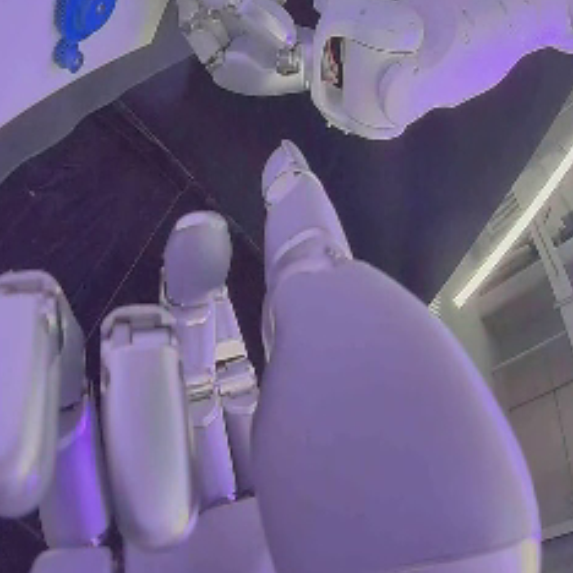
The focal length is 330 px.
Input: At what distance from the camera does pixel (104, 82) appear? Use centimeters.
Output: 32.0
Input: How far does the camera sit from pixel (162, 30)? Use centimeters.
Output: 36.5
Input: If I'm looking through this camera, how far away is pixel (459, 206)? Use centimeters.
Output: 123.0
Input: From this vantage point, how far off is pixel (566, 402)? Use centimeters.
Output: 203.5
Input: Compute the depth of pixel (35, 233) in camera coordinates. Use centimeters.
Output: 59.7
